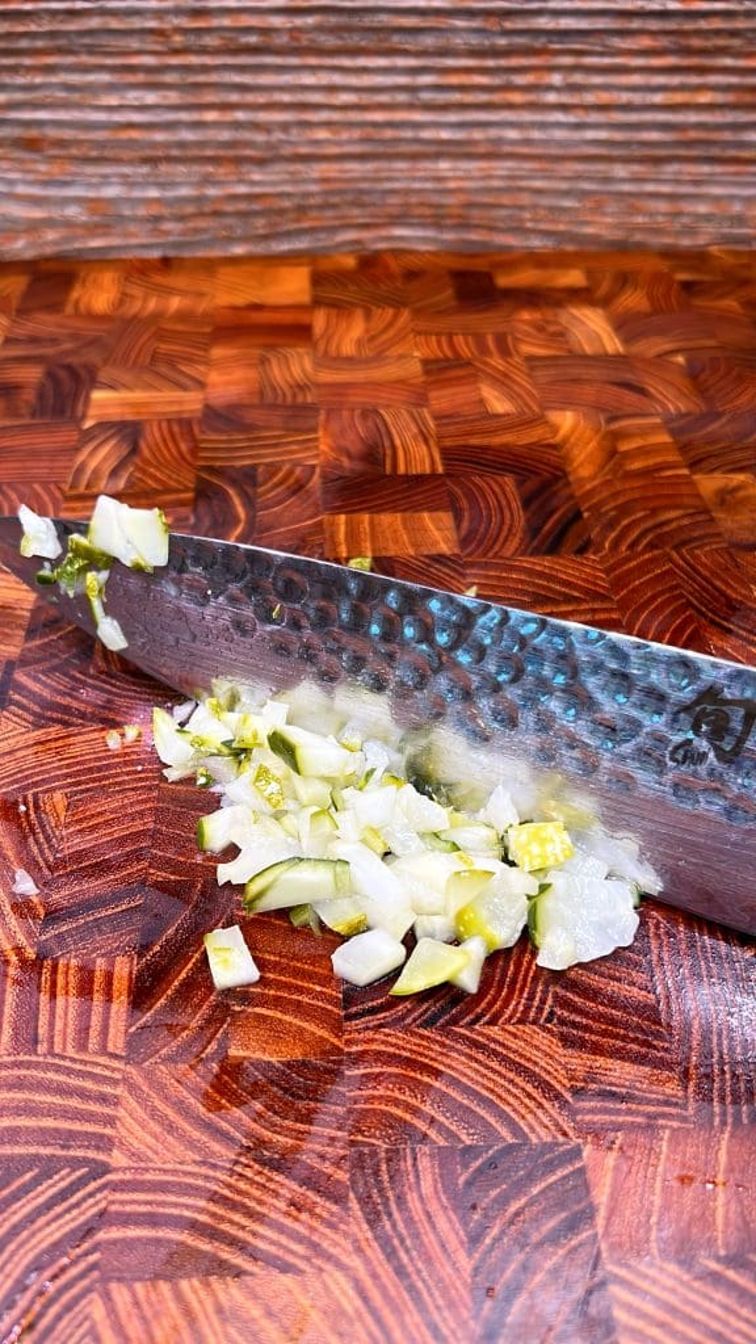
Please report the distance between the lens and the diced onion piece at <582, 919>. Measure in centimetres.
Answer:
About 38.0 centimeters from the camera.
Report the depth value at the pile of chopped onion at <391, 841>. Measure in centimetres.
Answer:
It's about 39.2 centimeters away.
Please report the distance between the lens and the surface at <484, 1069>. Measure in centimetres.
Answer:
Depth: 36.0 centimeters.
I want to know how far the surface at <697, 899> is from the camera. Measure in centimetres.
Answer:
Roughly 38.6 centimeters from the viewpoint.
How long would a straight line from the pile of chopped onion at <391, 841> to the diced onion piece at <582, 919> be in centimetres?
Answer:
Just about 4.4 centimeters.
how far is the surface at <484, 1069> from the surface at <646, 922> in real life
Measure in centimetres.
Answer:
Around 5.1 centimeters, point to point.
What's the range from the camera to the surface at <454, 785> in centimetres?
Answer:
Estimated at 40.8 centimeters.
